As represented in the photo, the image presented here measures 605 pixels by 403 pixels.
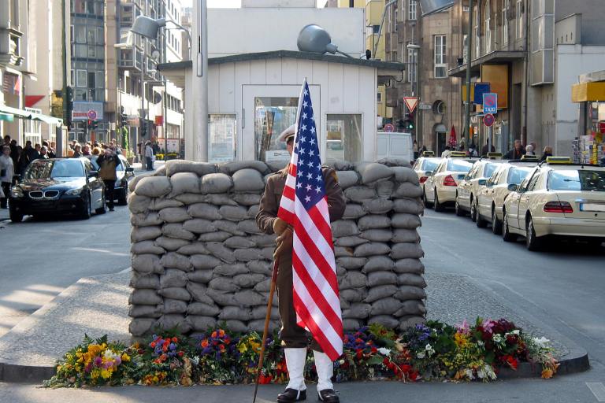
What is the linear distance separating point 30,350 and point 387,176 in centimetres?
326

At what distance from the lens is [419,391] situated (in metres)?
7.48

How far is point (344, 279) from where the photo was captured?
333 inches

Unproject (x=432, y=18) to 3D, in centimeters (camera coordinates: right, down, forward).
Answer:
(937, -1317, 7438)

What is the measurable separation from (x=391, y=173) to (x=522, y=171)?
14.6 metres

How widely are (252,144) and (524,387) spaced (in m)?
7.11

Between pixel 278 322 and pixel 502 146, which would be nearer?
pixel 278 322

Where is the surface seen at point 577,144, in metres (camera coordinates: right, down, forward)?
(8.29, -1.73, 31.25)

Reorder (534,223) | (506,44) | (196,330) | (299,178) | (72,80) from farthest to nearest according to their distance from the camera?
1. (72,80)
2. (506,44)
3. (534,223)
4. (196,330)
5. (299,178)

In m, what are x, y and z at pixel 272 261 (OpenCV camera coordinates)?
(-0.25, 0.49, 8.47)

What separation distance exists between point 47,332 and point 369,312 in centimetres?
293

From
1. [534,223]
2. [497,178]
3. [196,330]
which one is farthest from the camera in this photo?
[497,178]

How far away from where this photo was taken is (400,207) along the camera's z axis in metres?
8.57

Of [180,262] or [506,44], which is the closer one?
[180,262]

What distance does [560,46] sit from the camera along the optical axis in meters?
40.8

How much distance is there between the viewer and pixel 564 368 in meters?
8.08

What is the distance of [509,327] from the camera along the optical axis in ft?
26.9

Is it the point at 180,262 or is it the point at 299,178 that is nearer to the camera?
the point at 299,178

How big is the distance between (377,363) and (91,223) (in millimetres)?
17703

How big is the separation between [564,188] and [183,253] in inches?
427

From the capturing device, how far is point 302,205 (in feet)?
22.5

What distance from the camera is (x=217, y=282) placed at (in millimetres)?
8383

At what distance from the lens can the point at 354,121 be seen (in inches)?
557
